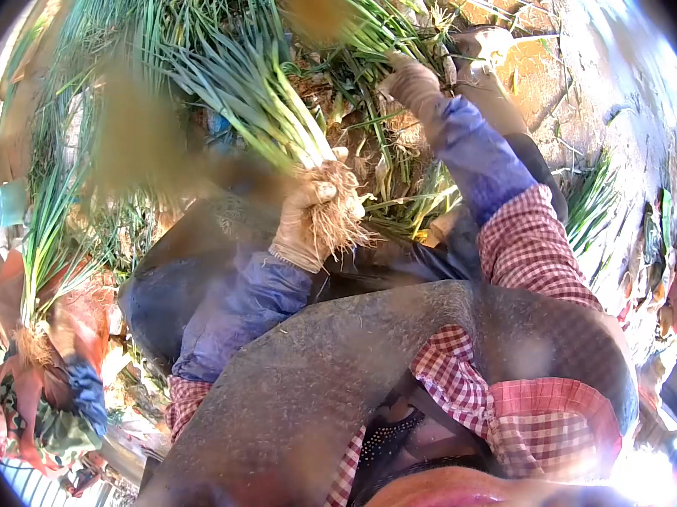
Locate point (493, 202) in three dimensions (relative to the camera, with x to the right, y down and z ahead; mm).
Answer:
(203, -67, 292)

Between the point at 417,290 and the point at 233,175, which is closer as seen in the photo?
the point at 417,290

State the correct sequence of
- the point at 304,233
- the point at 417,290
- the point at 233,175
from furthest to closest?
1. the point at 233,175
2. the point at 304,233
3. the point at 417,290

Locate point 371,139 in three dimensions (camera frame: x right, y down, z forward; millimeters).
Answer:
(82, -277, 585)

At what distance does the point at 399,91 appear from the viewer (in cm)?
49.0

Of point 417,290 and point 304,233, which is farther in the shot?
point 304,233

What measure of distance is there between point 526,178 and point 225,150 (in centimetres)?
63.0

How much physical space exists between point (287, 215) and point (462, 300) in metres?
0.204

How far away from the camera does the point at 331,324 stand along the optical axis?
0.235 m

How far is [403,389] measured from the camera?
0.170 m

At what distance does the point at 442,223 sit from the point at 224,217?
0.527 metres

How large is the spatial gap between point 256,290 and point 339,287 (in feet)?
0.488

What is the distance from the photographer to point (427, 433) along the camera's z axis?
0.142 m

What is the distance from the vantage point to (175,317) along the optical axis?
0.295 meters

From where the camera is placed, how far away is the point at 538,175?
32.7cm

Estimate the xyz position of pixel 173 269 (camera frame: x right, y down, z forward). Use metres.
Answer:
(-0.237, 0.023, 0.320)

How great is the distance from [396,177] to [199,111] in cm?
53.5

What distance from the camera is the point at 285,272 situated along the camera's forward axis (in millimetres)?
300

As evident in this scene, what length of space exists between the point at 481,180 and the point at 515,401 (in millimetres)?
275

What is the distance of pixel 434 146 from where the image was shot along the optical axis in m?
0.343

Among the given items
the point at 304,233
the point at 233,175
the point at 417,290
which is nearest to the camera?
the point at 417,290

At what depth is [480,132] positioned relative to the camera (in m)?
0.297
